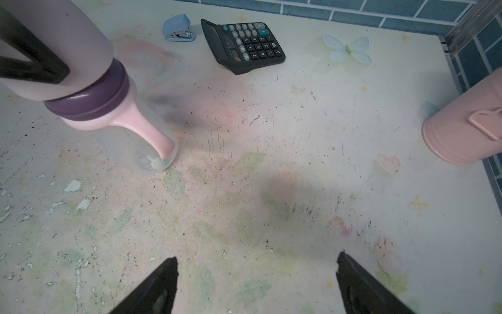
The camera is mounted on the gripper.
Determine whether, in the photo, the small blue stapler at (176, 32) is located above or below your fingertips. In the photo, the small blue stapler at (176, 32) is above the fingertips.
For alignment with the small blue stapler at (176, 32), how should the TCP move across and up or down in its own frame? The in-plane displacement from the gripper axis to the small blue stapler at (176, 32) amounts to 16.7 centimeters left and 15.3 centimeters up.
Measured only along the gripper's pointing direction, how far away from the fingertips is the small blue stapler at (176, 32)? The forward offset of the small blue stapler at (176, 32) from the gripper's fingertips along the gripper's axis is 38.8 centimeters.
